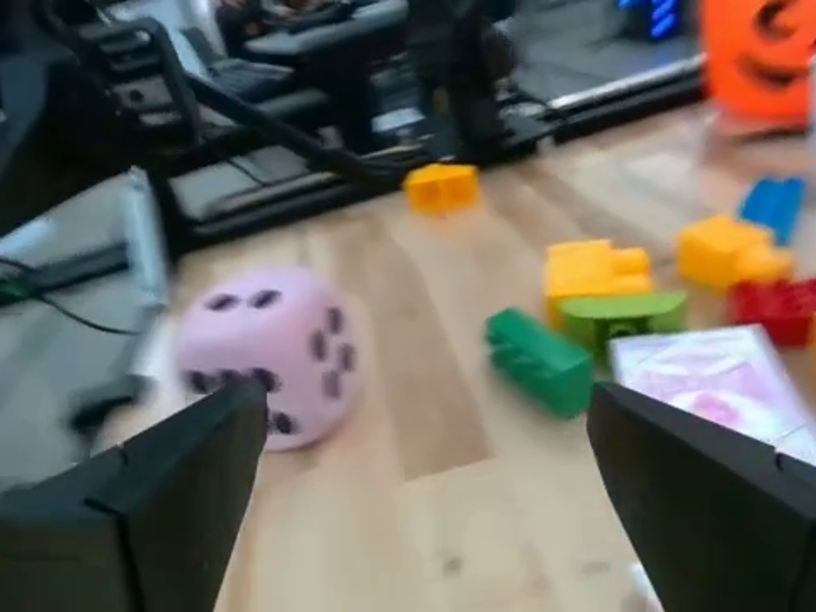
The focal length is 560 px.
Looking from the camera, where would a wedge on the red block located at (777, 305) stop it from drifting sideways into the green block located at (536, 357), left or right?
Left.
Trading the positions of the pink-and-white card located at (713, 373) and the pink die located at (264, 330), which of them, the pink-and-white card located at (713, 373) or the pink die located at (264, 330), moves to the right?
The pink die.
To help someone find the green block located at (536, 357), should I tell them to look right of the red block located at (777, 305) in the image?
No.
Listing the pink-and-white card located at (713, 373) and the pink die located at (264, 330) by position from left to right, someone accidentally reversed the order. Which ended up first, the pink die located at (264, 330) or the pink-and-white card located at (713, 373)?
The pink-and-white card.
